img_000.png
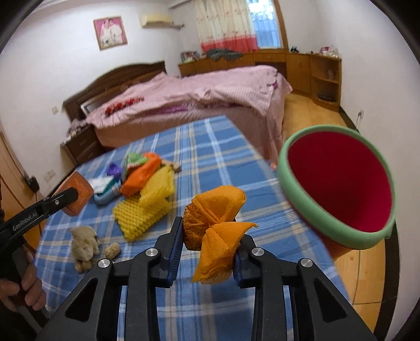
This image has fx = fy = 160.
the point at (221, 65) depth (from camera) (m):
2.610
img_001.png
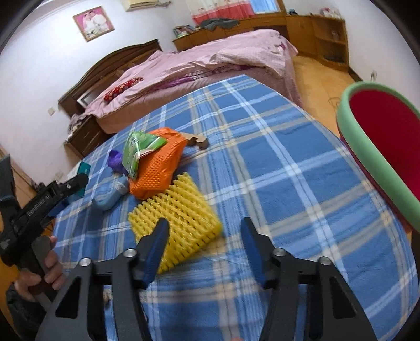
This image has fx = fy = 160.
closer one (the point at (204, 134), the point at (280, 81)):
point at (204, 134)
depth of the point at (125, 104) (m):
1.089
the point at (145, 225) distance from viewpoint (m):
0.142
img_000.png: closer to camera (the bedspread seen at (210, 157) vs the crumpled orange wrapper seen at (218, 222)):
crumpled orange wrapper
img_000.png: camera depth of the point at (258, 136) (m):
0.797
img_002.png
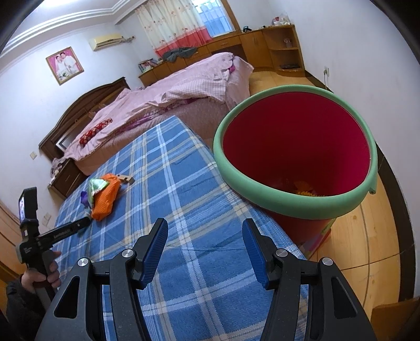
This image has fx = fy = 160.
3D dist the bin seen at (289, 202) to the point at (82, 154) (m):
1.850
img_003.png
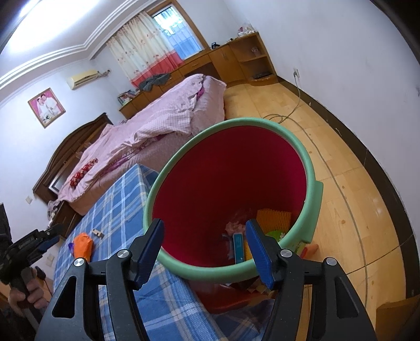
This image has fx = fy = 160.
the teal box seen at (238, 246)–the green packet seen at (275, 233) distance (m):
0.089
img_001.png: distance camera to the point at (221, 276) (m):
0.106
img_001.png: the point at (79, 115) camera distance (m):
1.374
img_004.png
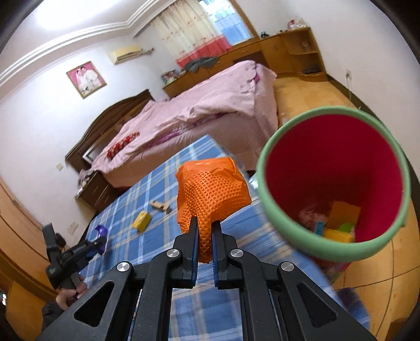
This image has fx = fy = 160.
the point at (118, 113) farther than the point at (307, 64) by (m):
0.630
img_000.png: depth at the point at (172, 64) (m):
2.792
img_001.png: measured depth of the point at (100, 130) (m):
1.512
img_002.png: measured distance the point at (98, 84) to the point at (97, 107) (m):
0.516
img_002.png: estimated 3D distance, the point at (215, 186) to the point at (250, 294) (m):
0.130
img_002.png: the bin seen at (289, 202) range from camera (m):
0.126
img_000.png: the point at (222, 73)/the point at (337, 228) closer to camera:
point at (337, 228)
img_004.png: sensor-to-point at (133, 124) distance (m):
2.101
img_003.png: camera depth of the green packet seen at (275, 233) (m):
0.317
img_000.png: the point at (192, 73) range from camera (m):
2.982
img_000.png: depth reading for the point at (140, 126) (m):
1.135
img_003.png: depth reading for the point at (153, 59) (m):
2.542
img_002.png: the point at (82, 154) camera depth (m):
1.331
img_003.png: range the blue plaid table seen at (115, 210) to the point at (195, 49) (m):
3.566
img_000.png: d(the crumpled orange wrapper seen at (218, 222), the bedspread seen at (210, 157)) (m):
0.222
